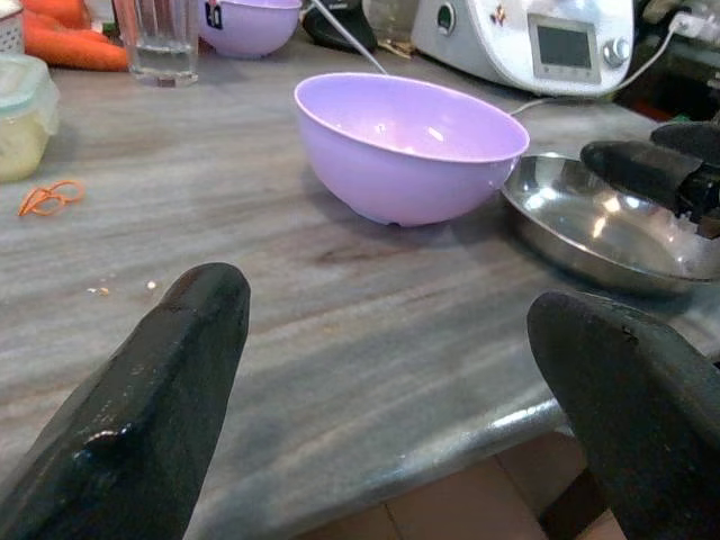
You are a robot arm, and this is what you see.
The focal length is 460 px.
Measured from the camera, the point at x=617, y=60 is 63.2 cm away.
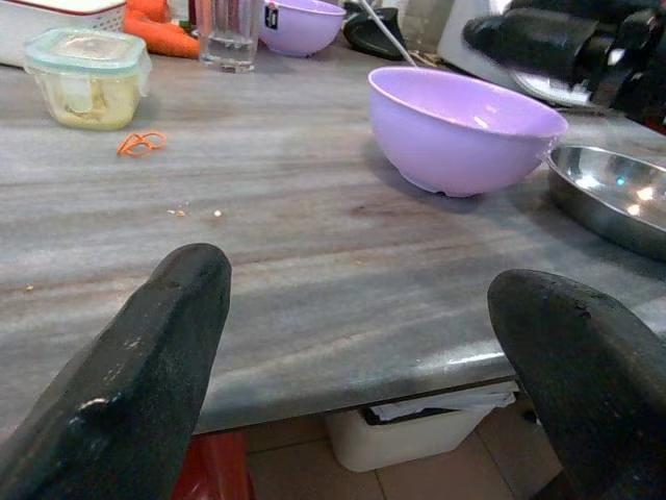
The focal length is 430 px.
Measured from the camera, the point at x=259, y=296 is 18.6 cm away.
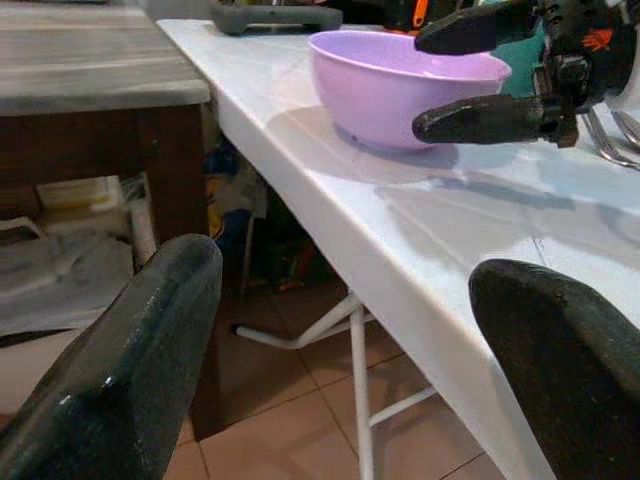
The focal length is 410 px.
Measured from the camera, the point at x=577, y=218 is 24.7 cm away.
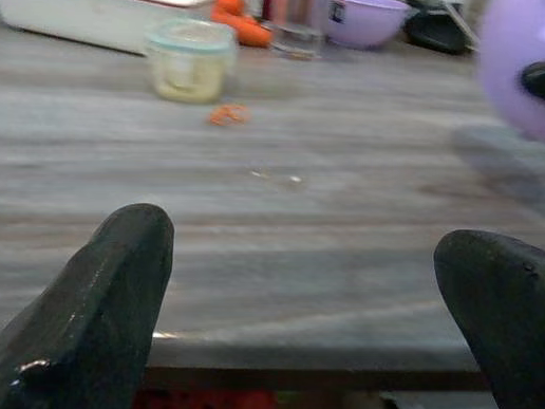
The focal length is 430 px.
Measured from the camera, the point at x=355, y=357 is 15.9 cm away.
